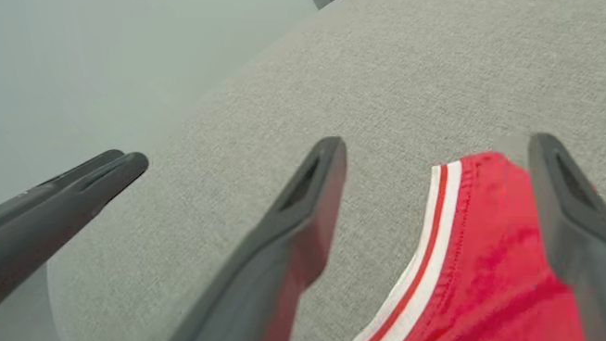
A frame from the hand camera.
Q1. How far back from the lens is pixel column 587, row 57? Measure in cm. No need to be exact.
A1. 27 cm

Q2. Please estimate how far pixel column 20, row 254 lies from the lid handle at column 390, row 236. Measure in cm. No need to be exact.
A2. I can't tell, because I don't see any lid handle.

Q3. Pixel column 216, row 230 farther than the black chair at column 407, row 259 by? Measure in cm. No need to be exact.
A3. I can't tell, because I don't see any black chair.

